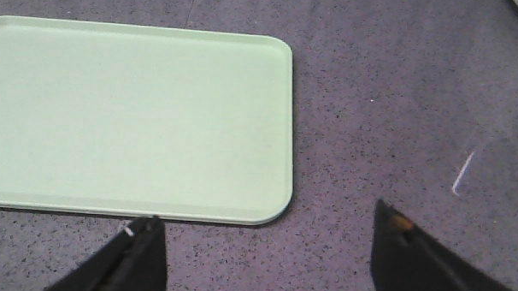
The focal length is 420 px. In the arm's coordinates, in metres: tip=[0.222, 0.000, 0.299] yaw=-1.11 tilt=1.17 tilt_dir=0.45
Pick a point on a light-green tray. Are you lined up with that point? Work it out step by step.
Light-green tray: pixel (115, 119)
Going straight down, the gripper lands: below the image
Error right in the image: about -0.139 m
Error up in the image: about 0.241 m
Image right, in the arm's axes = (cos(yaw), sin(yaw)) = (cos(-1.11), sin(-1.11)) = (0.445, -0.896)
Image up, in the arm's axes = (-sin(yaw), cos(yaw)) = (0.896, 0.445)
Move = error right * image right + error up * image up = -0.139 * (0.445, -0.896) + 0.241 * (0.896, 0.445) = (0.154, 0.232) m
Target = tip + move = (0.222, 0.000) + (0.154, 0.232) = (0.376, 0.232) m
Length of the move = sqrt(0.154^2 + 0.232^2) = 0.278 m
Lined up (within 0.02 m)? 0.278 >= 0.02, so no
